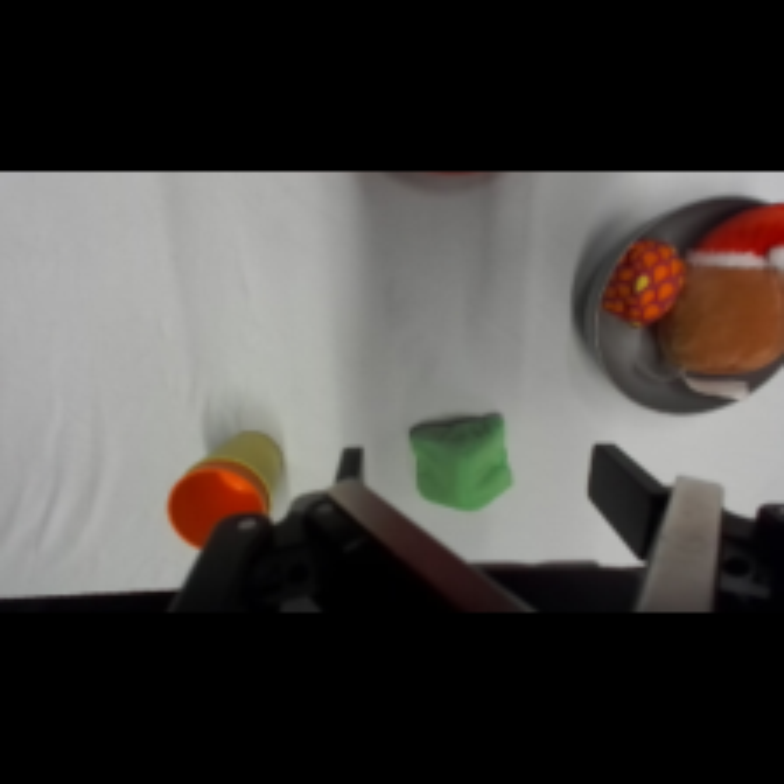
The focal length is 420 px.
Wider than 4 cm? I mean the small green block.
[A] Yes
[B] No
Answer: A
